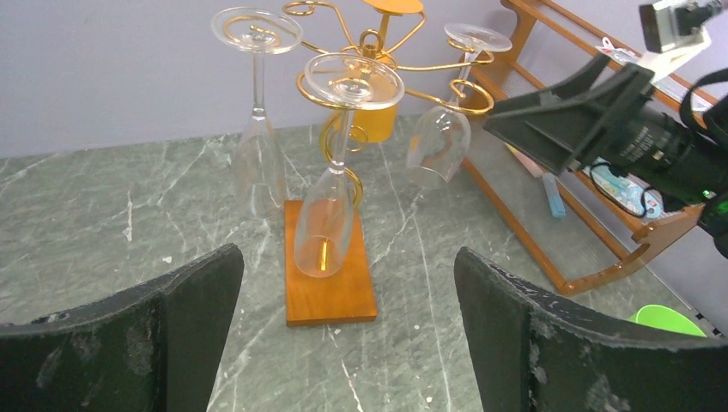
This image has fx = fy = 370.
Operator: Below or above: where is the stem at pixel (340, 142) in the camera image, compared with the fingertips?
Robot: above
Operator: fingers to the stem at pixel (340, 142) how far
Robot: approx 6.2 in
